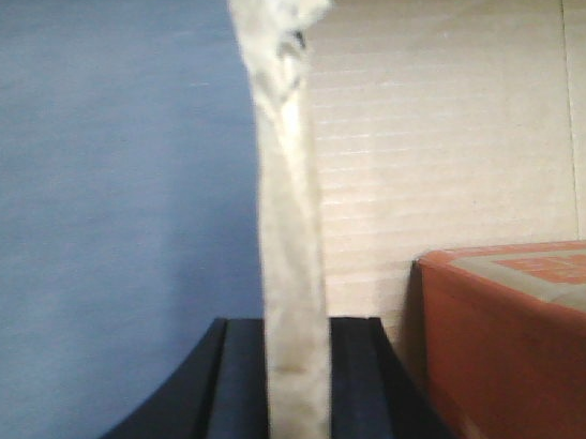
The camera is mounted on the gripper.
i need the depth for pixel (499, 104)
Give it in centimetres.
Looks like 26.5 cm.
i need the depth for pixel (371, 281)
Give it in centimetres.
Looks like 25.7 cm.
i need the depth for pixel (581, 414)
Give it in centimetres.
Looks like 12.2 cm.
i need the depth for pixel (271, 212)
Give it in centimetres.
Looks like 7.8 cm.
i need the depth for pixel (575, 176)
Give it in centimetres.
Looks like 26.9 cm.
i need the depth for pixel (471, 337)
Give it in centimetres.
Looks like 17.4 cm.
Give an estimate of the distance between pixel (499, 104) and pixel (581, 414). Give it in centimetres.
Roughly 17.9 cm.
